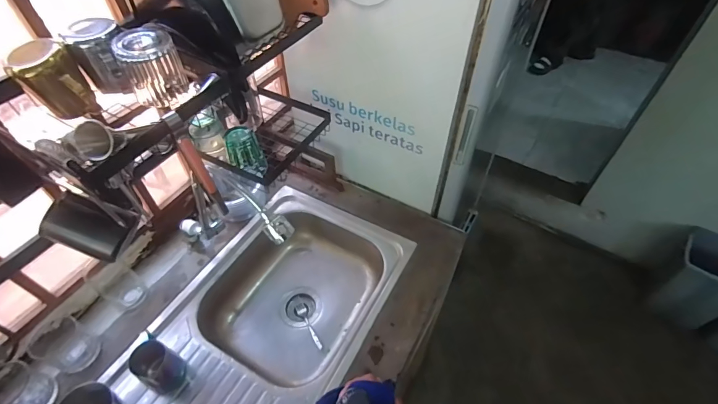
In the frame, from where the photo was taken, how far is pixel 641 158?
1617 millimetres

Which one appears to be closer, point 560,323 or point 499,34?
point 499,34

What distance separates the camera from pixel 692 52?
125.2cm

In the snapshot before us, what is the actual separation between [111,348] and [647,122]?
197.5 centimetres

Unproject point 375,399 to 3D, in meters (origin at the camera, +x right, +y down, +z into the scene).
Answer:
(0.022, 0.270, 0.500)

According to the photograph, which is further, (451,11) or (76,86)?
(451,11)

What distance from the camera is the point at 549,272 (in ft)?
5.977

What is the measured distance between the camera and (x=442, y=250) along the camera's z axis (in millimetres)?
929

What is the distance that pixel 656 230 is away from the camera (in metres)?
1.693

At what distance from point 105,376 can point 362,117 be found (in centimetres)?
78.7

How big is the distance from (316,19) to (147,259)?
2.285 ft

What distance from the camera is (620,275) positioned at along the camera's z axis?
5.967 feet

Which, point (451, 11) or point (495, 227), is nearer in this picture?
point (451, 11)

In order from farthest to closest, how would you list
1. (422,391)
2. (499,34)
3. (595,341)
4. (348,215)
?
(595,341)
(422,391)
(348,215)
(499,34)

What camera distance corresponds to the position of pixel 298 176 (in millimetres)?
1097

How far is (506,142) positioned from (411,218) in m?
1.469

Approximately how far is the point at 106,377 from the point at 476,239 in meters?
1.645

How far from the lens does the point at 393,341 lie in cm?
77.1

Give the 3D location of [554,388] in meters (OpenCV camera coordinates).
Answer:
(0.824, 0.787, 1.543)

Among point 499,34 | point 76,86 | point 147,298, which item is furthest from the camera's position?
point 147,298

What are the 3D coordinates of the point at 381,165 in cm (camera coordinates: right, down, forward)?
(6.1, -9.9, 98.6)

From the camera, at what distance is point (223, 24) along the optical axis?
0.598m

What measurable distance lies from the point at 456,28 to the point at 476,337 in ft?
4.480
